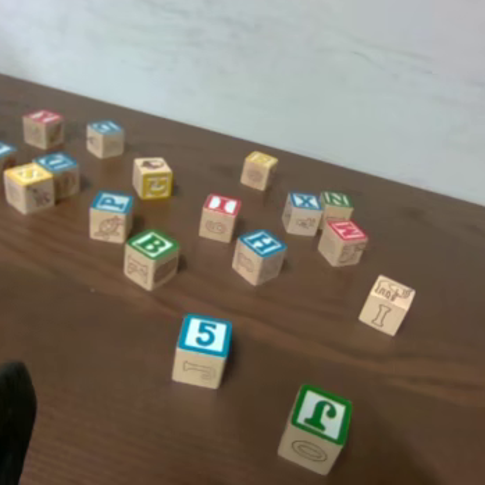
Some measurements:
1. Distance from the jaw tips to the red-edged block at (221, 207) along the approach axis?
0.300 meters
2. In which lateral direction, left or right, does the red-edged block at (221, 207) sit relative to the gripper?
left
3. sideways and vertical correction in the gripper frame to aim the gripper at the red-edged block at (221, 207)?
0.027 meters left, then 0.074 meters down
